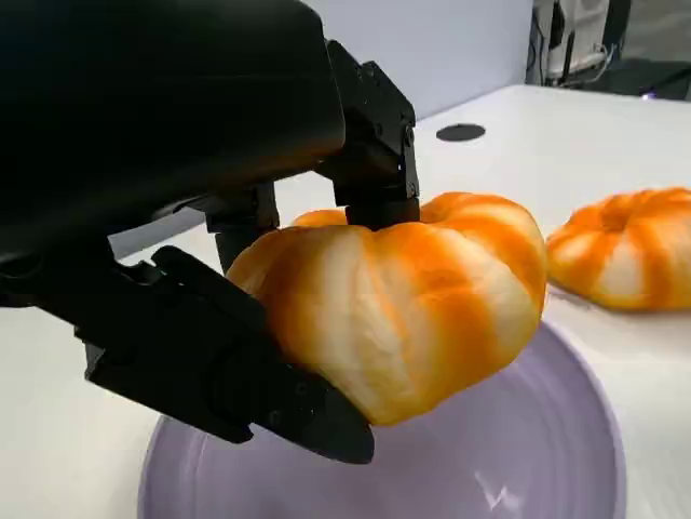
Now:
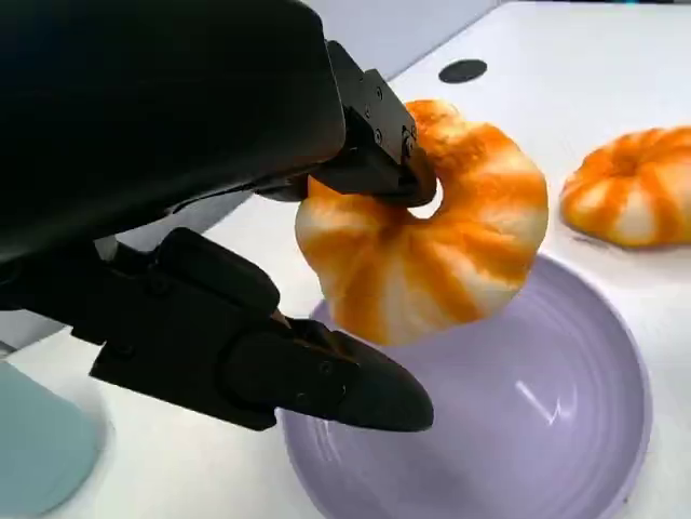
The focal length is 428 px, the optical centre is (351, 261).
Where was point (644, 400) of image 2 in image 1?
[617, 488]
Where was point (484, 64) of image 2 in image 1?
[482, 129]
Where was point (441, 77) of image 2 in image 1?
[438, 135]
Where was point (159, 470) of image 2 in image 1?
out of view
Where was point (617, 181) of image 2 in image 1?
[603, 234]
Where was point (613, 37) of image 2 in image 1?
[613, 119]
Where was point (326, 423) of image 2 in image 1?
[211, 464]
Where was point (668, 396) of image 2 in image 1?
[652, 493]
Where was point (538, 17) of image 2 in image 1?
[541, 98]
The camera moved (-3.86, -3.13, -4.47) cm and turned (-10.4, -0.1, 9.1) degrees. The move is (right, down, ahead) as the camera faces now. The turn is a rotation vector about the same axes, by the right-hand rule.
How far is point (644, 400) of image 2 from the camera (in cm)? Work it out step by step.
Match in image 1: (617, 488)
Lens distortion: small
Corrected for the turn = (617, 488) rotated by (10.4, 0.1, -9.1) degrees = (625, 356)
Disparity in y = 356 - 400 = -44 px
Pixels from centre = 356 - 261 = 95 px
Depth = (focal length * move down - pixels from centre * move ahead) / disparity = (428 * (-3.13) - 95 * (-4.47)) / (-44) = (-1339.64 - (-424.65)) / (-44) = -914.99 / (-44) = 20.8 cm
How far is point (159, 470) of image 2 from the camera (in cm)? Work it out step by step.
Match in image 1: out of view, so can't triangulate
Depth ≈ 28.3 cm
